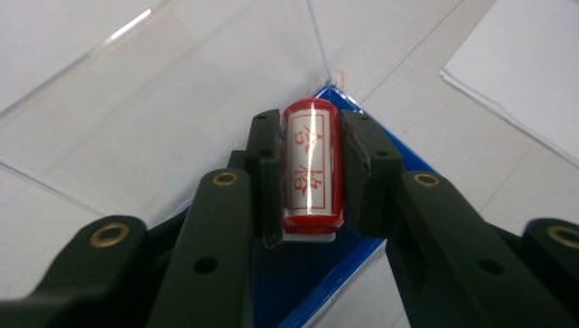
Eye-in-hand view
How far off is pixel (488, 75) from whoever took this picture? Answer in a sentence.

Pixel (488, 75) sits 187 millimetres from the camera.

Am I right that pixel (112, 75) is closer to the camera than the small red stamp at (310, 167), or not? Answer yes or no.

No

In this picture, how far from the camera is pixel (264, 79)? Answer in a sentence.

From the viewpoint of this photo, pixel (264, 79) is 198 millimetres away.

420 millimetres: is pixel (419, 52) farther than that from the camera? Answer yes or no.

No

